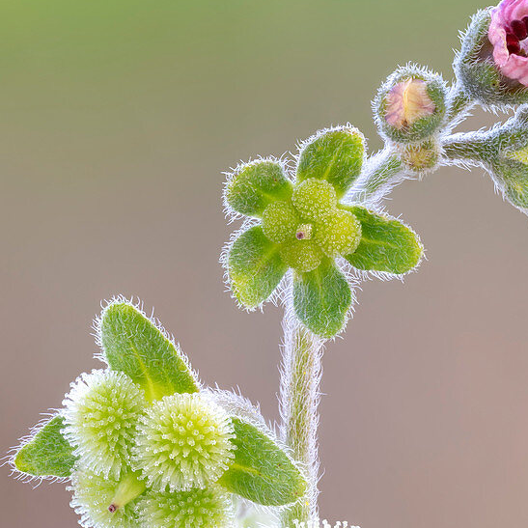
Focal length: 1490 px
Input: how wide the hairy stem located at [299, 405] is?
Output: 0.2 cm
